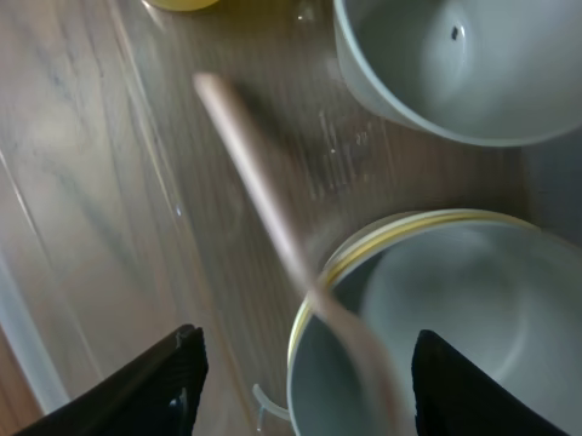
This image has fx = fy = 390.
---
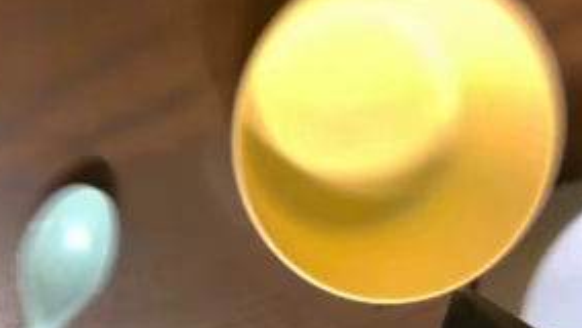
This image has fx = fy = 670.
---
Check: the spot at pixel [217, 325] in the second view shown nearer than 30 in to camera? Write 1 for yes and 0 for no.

1

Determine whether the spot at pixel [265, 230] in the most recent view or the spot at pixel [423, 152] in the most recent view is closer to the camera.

Going with the spot at pixel [265, 230] in the most recent view.

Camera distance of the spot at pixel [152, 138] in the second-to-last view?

The camera is 7.0 in from the spot at pixel [152, 138] in the second-to-last view.

